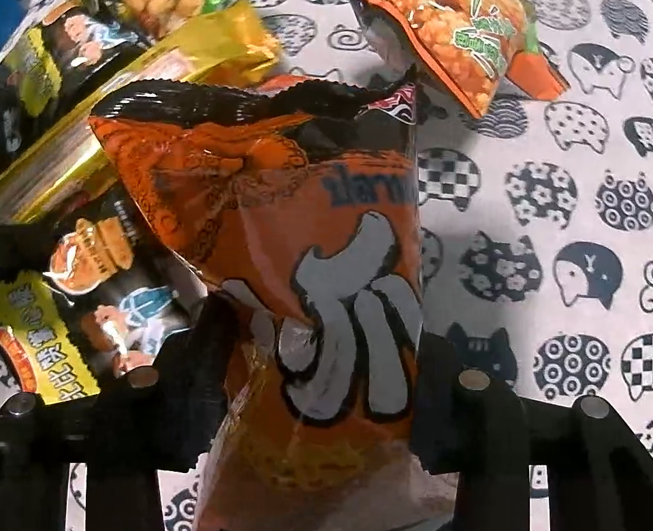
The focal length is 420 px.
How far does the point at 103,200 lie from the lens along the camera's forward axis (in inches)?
6.42

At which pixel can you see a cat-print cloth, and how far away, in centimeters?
(632,232), 18.0 centimeters

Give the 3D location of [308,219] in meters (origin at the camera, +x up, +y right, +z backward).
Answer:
(0.010, -0.004, -0.090)

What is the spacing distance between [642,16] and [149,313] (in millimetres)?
346

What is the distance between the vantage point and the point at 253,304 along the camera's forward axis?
0.092 m

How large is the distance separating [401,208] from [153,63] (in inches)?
5.41

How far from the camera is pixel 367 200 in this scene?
0.092 metres

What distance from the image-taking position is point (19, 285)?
146mm

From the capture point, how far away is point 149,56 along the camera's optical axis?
160 mm

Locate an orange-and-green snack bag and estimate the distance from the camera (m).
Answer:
(455, 26), 0.137 m

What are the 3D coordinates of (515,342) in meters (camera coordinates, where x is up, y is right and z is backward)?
(-0.038, 0.085, -0.177)

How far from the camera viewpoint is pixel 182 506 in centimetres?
14.8

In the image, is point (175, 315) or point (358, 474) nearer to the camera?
point (358, 474)

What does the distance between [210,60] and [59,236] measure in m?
0.103

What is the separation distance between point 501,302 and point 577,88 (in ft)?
0.457

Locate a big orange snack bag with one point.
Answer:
(311, 232)

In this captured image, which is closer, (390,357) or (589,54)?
(390,357)

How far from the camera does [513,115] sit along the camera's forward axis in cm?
20.6

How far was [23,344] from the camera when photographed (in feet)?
0.468

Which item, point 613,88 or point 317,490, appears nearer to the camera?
point 317,490
